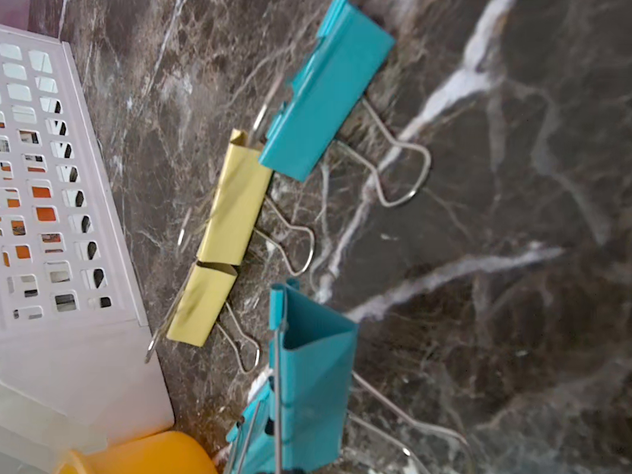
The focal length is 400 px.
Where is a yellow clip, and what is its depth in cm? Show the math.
Position in the image: (243, 184)
Endpoints: (220, 263), (252, 149)
Span in the image = sqrt((252 - 220)**2 + (263 - 149)**2) = 118 px
Actual span ~ 4.9 cm
Distance from the camera = focal length * actual span / span in the image = 400 * 4.9 / 118 = 16.6 cm
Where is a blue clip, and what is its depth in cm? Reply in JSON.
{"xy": [353, 45], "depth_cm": 11.6}
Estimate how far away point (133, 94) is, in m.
0.262
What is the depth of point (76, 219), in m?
0.282
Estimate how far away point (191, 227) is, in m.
0.221
